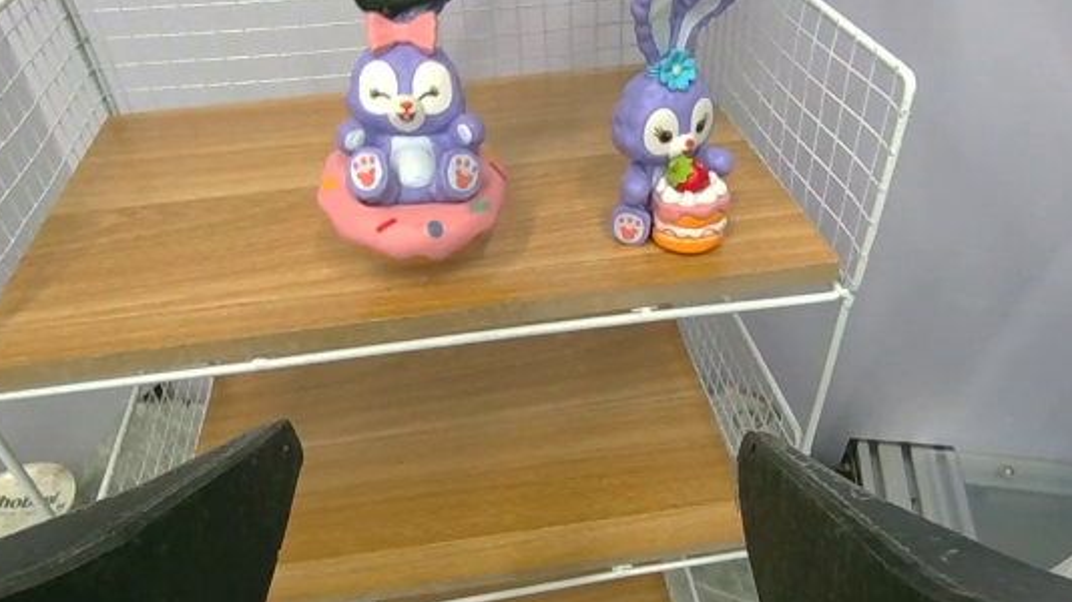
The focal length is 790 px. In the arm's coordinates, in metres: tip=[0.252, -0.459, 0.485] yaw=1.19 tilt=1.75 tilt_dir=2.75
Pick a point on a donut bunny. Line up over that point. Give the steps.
Donut bunny: at (408, 129)
Going straight down, the gripper lands at: (529, 585)
Gap right in the picture ~ -0.038 m
Gap up in the picture ~ 0.127 m
Picture right, in the arm's axes = (cos(yaw), sin(yaw)) = (cos(1.19), sin(1.19)) = (0.372, 0.928)
Picture up, in the arm's axes = (-sin(yaw), cos(yaw)) = (-0.928, 0.372)
Move = gap right * picture right + gap up * picture up = -0.038 * (0.372, 0.928) + 0.127 * (-0.928, 0.372) = (-0.132, 0.012) m
Goal = tip + move = (0.252, -0.459) + (-0.132, 0.012) = (0.120, -0.447) m
Length of the move = sqrt((-0.132)**2 + 0.012**2) = 0.133 m
Lined up already (within 0.02 m)? 0.133 >= 0.02, so no
